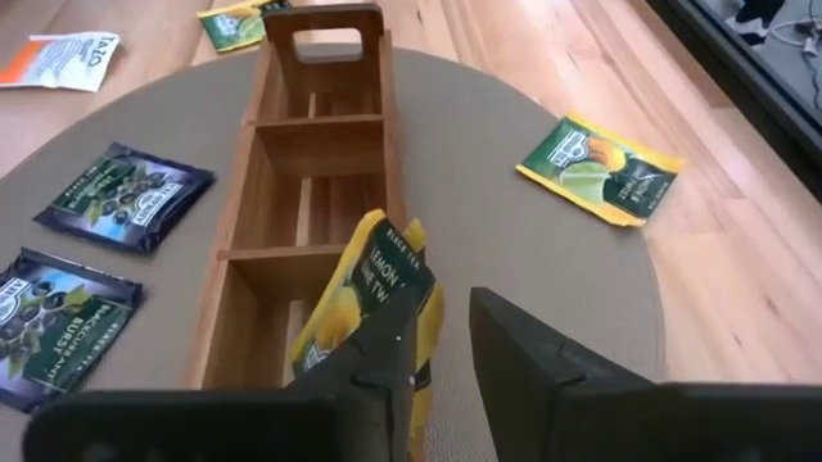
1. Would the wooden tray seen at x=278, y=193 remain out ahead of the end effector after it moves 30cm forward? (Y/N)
N
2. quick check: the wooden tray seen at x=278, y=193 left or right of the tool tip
left
